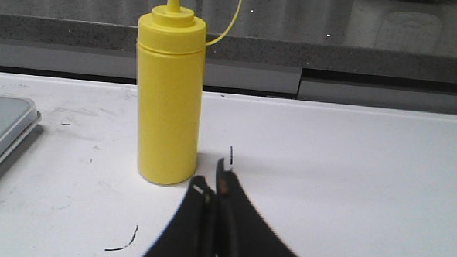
[request] Gripper needs to go left or right to reach the bottle at x=169, y=108?
[reply] Left
[request] If the hand keeps moving straight where it points, how far until the fingertips are level with the bottle at x=169, y=108? Round it. Spell it out.
[reply] Nine inches
